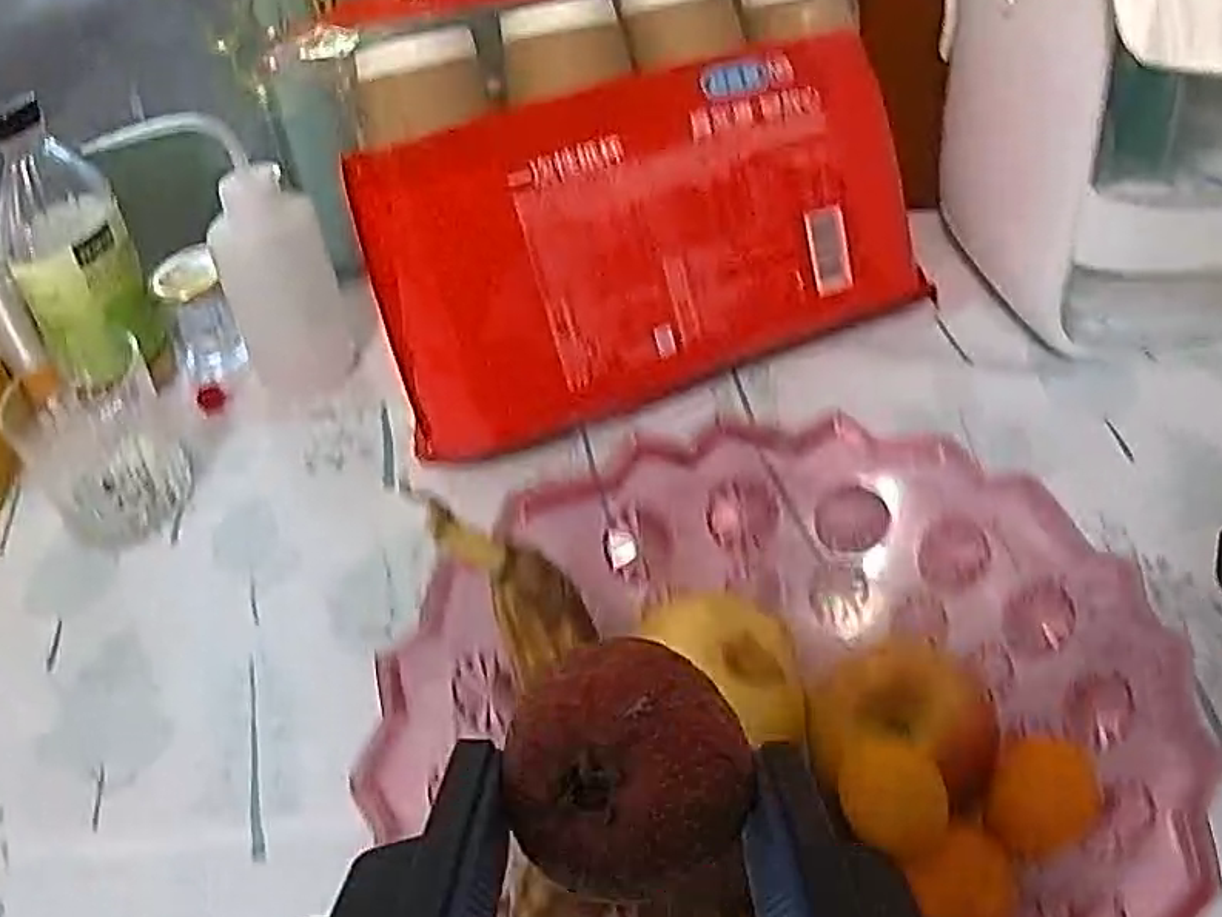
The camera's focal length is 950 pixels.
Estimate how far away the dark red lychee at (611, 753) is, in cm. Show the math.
True size ≈ 3.0 cm
Endpoints: (559, 666), (683, 873)
Size in pixels = sqrt((683 - 559)^2 + (873 - 666)^2) = 241 px
Distance from the camera = focal length * true size / size in pixels = 950 * 3.0 / 241 = 11.8 cm
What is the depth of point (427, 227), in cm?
38.9
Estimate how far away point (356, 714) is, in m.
0.377
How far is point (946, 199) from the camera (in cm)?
53.2
